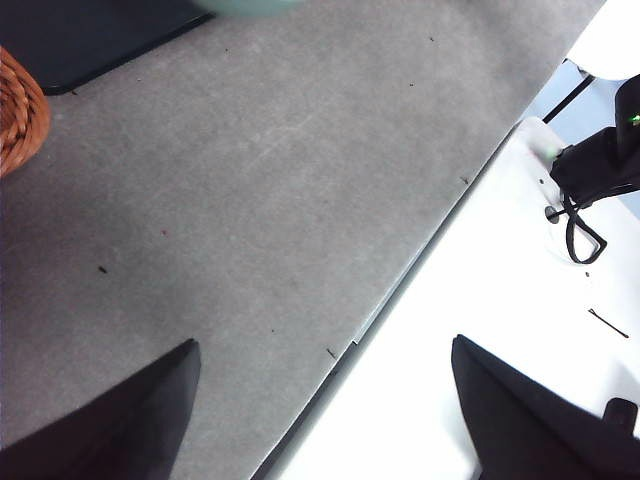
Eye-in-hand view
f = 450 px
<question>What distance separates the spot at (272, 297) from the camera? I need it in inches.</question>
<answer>Approx. 12.5 inches.</answer>
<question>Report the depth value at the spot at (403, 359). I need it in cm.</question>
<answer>Approx. 34.8 centimetres.</answer>
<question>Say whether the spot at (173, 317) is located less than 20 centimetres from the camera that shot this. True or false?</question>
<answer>False.</answer>
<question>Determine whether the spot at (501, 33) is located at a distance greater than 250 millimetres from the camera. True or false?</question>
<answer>True.</answer>
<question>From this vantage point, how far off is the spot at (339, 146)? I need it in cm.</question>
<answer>Approx. 38.3 centimetres.</answer>
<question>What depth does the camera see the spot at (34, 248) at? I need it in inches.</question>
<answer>Approx. 10.4 inches.</answer>
